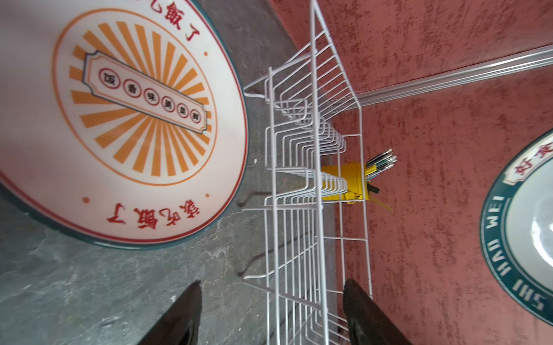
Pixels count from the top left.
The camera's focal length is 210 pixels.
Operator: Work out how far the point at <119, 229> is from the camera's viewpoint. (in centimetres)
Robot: 12.5 centimetres
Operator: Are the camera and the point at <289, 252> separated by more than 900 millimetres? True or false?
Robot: false
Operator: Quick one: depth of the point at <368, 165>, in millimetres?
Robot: 521 millimetres
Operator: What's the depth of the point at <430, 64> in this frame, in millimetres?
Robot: 591 millimetres
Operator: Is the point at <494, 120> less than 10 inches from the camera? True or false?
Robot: false
